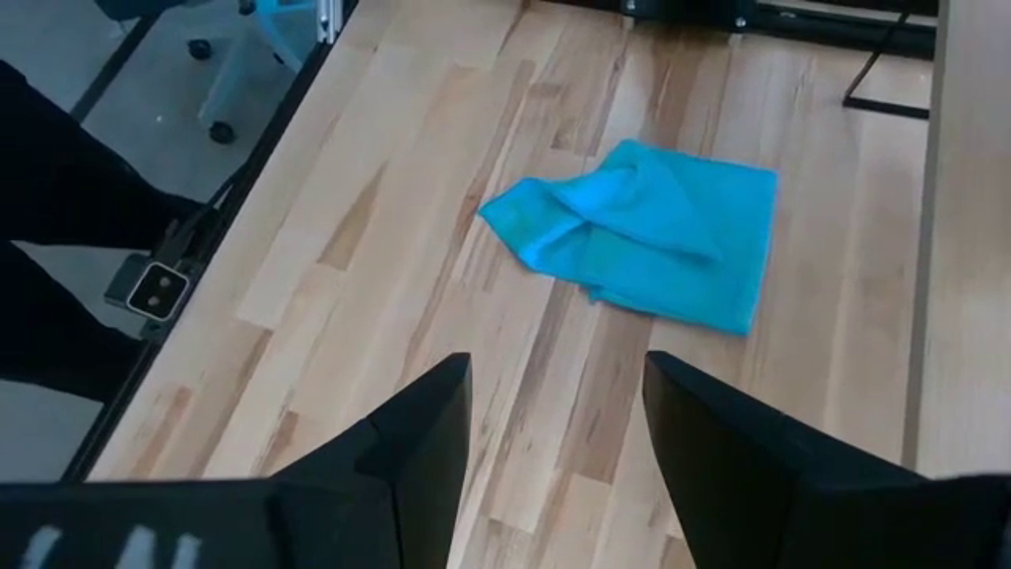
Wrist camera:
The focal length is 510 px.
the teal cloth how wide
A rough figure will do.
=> approximately 0.14 m
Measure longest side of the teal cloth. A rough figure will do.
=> approximately 0.23 m
